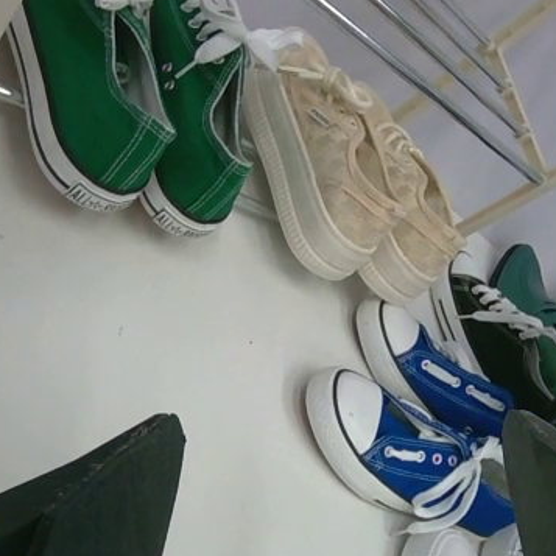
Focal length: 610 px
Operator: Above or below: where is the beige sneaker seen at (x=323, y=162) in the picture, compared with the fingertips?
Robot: above
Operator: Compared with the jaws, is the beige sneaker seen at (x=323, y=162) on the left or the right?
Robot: left
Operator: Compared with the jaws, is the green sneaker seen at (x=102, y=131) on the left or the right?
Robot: left
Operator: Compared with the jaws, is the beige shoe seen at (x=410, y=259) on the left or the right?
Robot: right
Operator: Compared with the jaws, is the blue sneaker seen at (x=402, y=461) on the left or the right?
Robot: right
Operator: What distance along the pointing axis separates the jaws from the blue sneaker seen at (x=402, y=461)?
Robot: 6.5 inches
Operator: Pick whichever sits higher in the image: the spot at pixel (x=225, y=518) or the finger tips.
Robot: the finger tips
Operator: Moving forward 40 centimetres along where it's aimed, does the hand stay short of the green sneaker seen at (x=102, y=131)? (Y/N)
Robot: N
